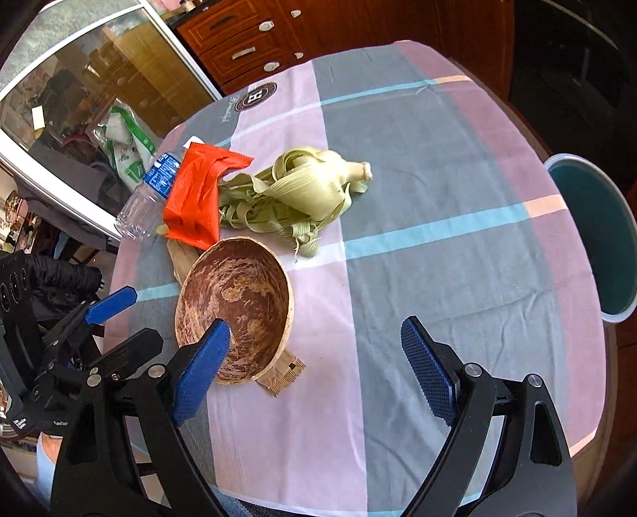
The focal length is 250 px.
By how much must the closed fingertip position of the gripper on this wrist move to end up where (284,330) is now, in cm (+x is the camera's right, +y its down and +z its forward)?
(-2.0, 1.0, 1.8)

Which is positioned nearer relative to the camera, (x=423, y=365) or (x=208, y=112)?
(x=423, y=365)

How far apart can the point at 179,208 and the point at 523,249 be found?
28.3 centimetres

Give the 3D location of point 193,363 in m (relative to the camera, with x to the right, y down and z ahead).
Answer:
(-0.045, 0.040, 0.076)

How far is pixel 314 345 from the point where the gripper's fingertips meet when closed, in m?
0.04

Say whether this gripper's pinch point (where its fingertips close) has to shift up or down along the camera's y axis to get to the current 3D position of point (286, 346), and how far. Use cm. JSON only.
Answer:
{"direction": "down", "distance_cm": 2.9}

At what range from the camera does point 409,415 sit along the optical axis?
123mm

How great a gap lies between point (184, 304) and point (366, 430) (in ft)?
0.54

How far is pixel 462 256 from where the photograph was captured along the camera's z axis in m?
0.15

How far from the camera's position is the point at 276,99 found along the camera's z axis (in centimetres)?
31.6

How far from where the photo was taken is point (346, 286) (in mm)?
171

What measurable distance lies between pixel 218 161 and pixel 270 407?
20.5 cm

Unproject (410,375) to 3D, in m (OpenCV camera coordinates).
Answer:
(0.060, 0.076, 0.133)

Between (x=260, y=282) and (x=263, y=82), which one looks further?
(x=263, y=82)

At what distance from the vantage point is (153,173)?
9.38 inches

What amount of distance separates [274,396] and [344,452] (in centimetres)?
6.6

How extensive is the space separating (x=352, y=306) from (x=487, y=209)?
130mm

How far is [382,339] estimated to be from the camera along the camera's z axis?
149 millimetres

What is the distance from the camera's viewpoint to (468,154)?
0.18 m

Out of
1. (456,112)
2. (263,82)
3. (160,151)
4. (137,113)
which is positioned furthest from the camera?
(137,113)

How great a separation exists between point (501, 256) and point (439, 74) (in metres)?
0.27

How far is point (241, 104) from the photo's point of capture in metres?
0.35

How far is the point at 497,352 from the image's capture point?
0.12 metres

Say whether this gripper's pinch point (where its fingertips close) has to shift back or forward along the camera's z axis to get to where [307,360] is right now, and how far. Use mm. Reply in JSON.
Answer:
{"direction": "forward", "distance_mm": 30}

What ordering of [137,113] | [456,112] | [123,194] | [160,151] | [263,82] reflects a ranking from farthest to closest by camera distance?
[123,194] → [137,113] → [160,151] → [263,82] → [456,112]

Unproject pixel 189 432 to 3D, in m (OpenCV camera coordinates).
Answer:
(-0.119, 0.167, 0.163)

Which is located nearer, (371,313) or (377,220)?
(371,313)
